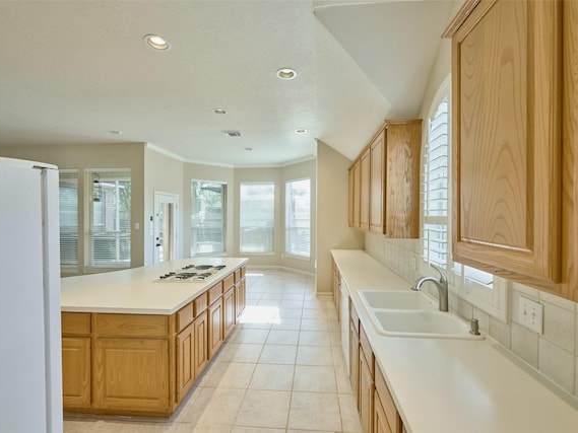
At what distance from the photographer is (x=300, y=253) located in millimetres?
6973

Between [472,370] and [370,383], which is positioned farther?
[370,383]

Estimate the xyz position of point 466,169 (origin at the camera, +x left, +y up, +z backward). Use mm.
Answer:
(-658, 173, -1005)

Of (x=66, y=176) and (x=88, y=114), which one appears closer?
(x=88, y=114)

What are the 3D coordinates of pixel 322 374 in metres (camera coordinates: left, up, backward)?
(-0.32, -1.51, -2.62)

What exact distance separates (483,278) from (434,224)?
68 centimetres

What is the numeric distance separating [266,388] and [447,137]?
8.08ft

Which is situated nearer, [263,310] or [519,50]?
[519,50]

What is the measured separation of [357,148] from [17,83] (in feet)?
13.3

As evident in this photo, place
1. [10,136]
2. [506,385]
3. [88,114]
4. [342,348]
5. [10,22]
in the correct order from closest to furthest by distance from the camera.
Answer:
[506,385], [10,22], [342,348], [88,114], [10,136]

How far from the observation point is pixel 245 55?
2309 millimetres

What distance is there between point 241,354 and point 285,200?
4728mm

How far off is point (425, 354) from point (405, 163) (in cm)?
156

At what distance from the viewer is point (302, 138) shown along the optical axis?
4988mm

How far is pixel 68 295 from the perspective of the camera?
2221mm

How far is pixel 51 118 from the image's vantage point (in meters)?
4.00

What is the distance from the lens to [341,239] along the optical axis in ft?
16.7

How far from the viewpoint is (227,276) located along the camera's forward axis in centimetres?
319

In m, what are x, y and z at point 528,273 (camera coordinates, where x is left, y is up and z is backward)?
(-0.60, -0.14, -0.68)

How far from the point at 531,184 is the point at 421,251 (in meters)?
1.77

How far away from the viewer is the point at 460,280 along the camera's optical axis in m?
1.67

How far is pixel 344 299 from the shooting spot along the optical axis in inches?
112

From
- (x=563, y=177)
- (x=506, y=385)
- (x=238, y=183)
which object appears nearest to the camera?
(x=563, y=177)
